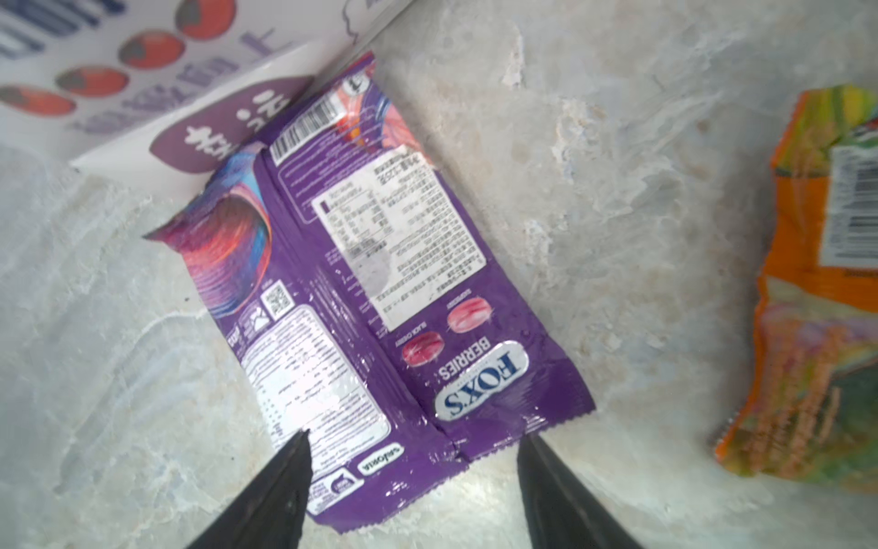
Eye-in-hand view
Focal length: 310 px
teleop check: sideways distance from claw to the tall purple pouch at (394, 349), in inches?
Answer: Left 0.5 in.
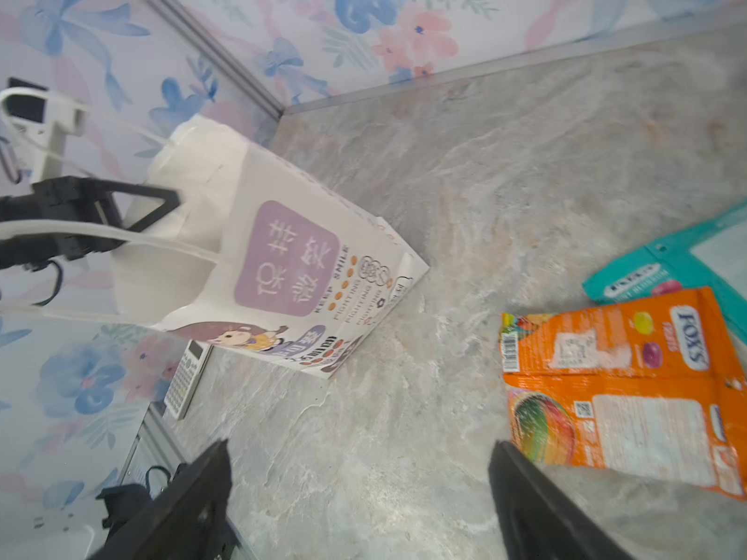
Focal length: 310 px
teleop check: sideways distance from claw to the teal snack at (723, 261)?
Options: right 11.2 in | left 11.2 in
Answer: right 11.2 in
